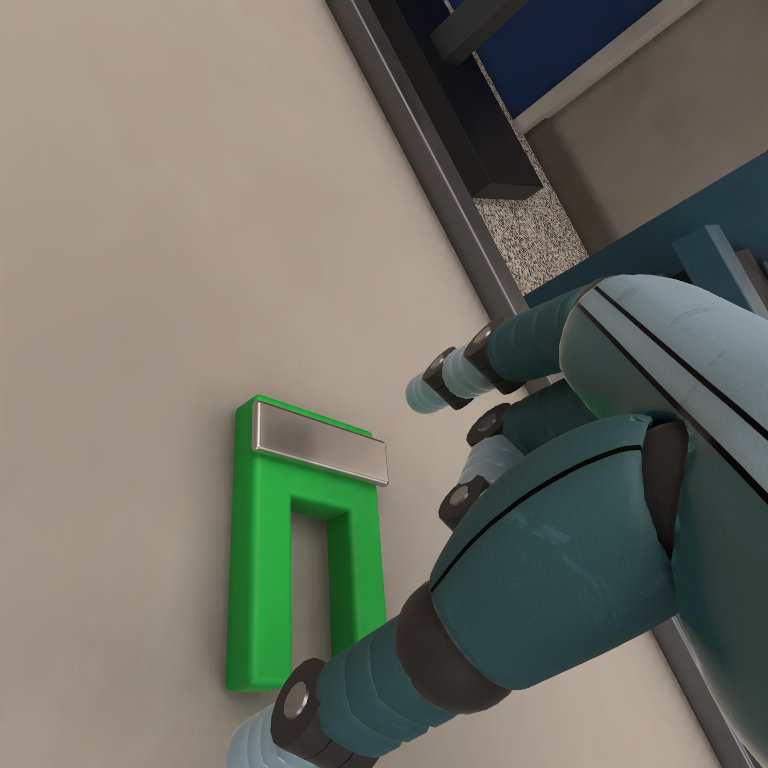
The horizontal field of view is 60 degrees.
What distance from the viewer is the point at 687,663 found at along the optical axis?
29.8 centimetres

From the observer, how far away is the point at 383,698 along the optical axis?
0.311ft

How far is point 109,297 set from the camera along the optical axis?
0.577 ft

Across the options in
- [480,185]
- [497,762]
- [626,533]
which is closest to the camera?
[626,533]

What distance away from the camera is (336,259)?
25.4 cm

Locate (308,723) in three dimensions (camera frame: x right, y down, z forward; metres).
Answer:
(-0.011, 0.051, 0.101)

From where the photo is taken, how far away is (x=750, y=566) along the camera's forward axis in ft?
0.200

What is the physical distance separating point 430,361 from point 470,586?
18.9 centimetres

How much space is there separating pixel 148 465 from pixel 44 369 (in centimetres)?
3.3

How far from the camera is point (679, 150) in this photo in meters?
2.922

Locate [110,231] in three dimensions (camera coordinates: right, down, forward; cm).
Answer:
(-7.6, -4.2, 18.5)

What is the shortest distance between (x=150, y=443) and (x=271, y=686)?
0.065 m

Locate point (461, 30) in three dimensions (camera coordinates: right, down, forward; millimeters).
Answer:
(296, -1349, 2553)

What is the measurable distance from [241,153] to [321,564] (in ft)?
0.483

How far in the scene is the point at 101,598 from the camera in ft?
0.470

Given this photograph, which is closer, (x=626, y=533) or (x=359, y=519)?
(x=626, y=533)

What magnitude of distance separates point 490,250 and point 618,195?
3.080m

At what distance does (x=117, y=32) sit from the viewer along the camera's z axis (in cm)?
22.1

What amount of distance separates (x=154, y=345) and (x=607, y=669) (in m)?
0.215

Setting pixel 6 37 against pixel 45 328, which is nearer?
pixel 45 328

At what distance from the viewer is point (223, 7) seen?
0.272m

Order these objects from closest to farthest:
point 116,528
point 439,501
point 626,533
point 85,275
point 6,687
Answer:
point 626,533 → point 6,687 → point 116,528 → point 85,275 → point 439,501

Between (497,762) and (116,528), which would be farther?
(497,762)
